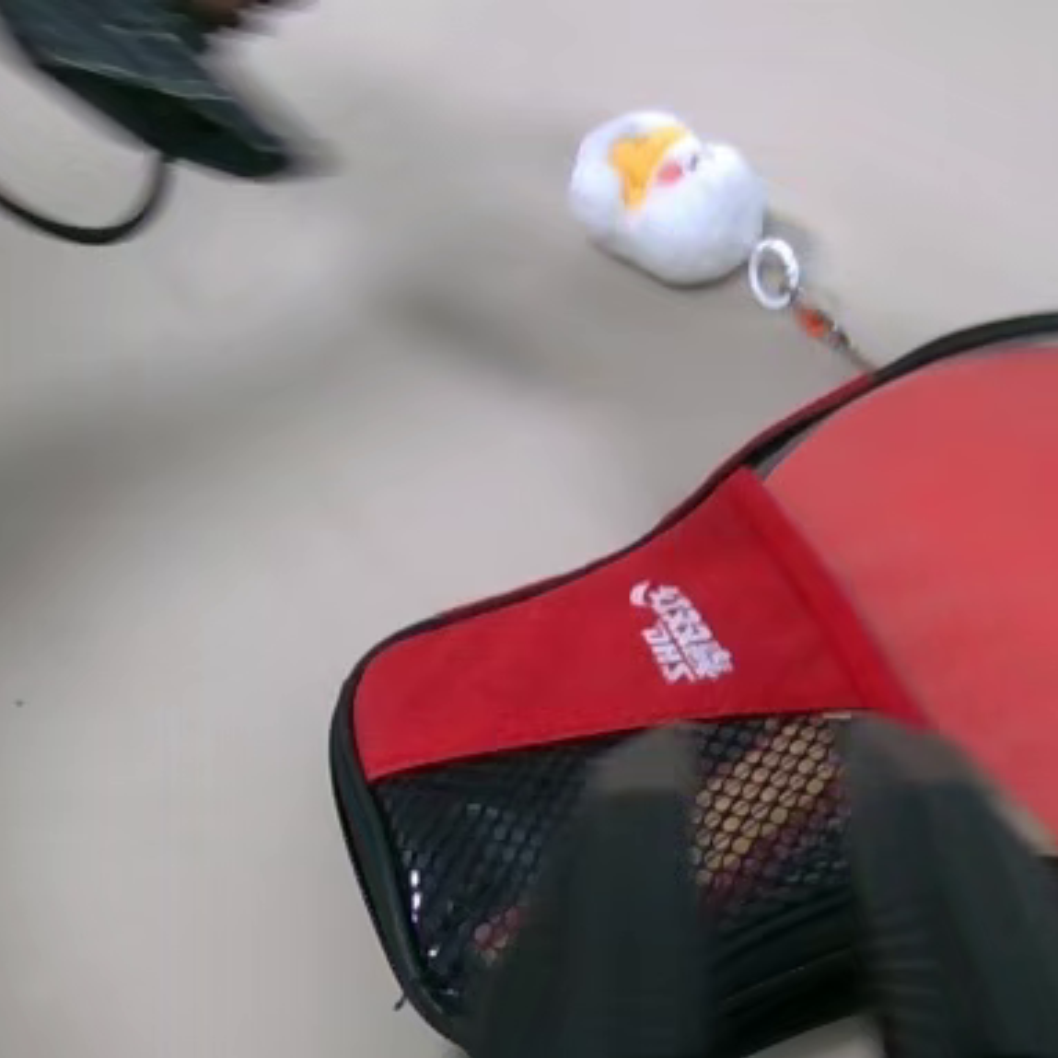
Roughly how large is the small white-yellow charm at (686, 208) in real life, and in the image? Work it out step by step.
Physical span ≈ 6.5 cm
Endpoints: (579, 152), (755, 245)
Apparent span = √((755 − 579)² + (245 − 152)²) = 199 px
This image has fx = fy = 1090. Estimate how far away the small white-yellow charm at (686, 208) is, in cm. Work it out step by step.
Distance = focal length × physical span ÷ apparent span = 1090 × 6.5 ÷ 199 = 35.6 cm
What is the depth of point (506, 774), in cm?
23.9
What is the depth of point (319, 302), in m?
0.364
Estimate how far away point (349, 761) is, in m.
0.243
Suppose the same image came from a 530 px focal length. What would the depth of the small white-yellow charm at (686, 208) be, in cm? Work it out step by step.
Distance = focal length × physical span ÷ apparent span = 530 × 6.5 ÷ 199 = 17.3 cm
